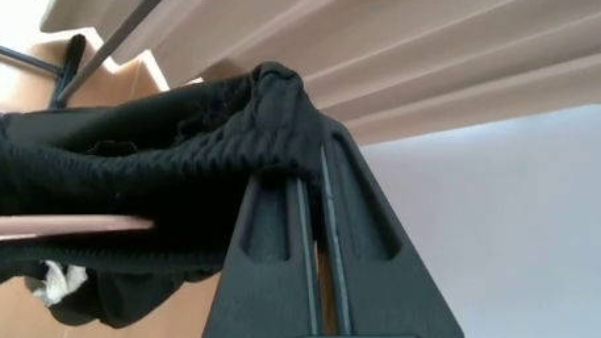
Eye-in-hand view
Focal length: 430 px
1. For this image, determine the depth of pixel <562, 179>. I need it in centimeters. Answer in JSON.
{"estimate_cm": 103.2}
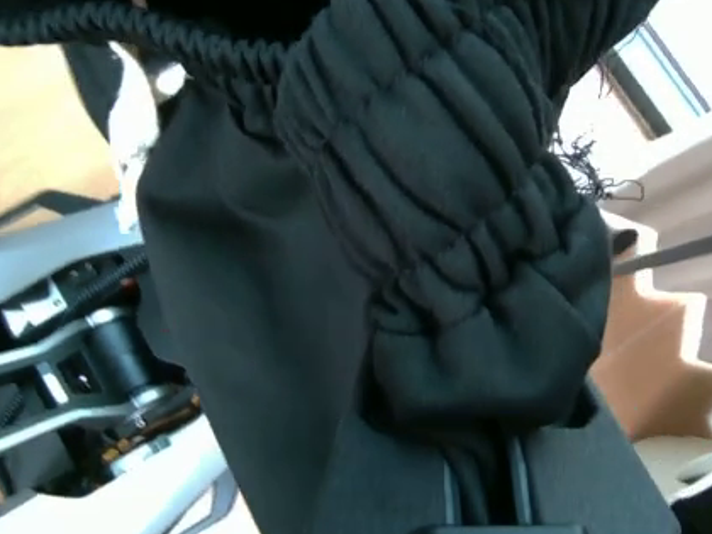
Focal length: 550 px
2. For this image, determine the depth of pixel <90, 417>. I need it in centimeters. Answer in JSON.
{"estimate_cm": 83.1}
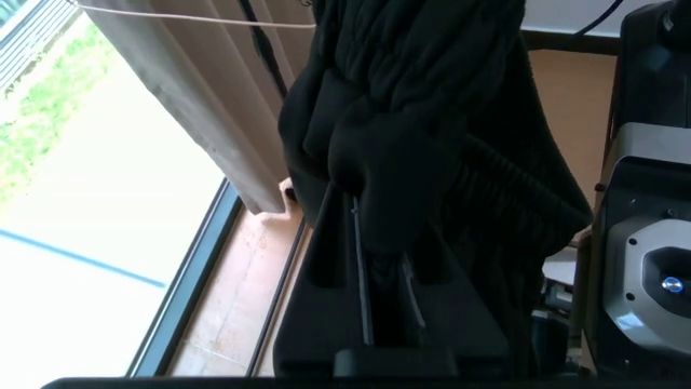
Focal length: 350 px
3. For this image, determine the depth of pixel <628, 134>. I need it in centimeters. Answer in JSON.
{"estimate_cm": 42.4}
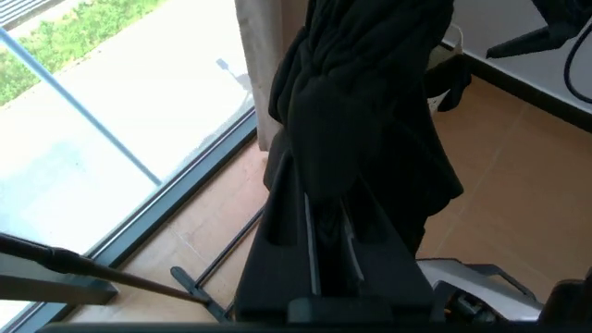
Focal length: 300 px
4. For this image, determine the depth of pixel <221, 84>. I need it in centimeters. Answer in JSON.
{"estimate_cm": 138.2}
